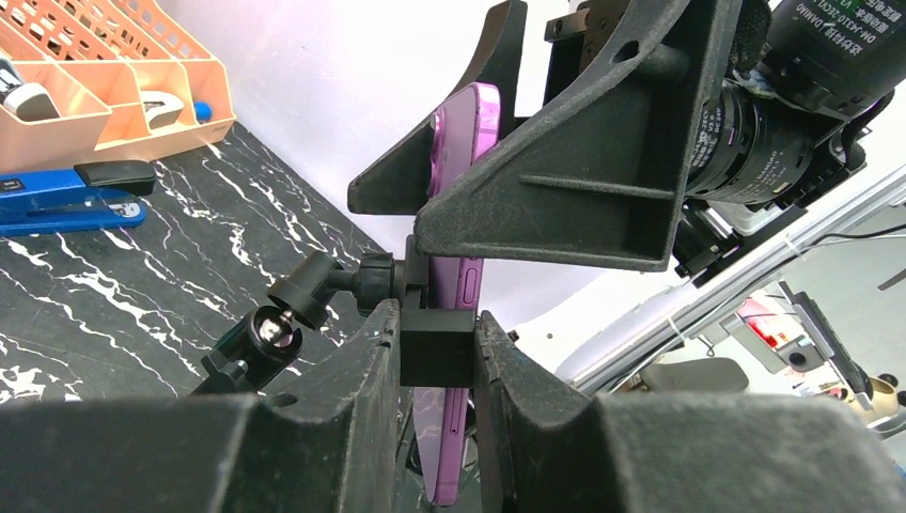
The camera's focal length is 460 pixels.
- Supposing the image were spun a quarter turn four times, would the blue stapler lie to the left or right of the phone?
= left
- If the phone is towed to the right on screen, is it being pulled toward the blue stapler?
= no
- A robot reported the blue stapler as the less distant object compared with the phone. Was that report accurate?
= no
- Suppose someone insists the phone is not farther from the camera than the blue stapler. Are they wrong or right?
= right
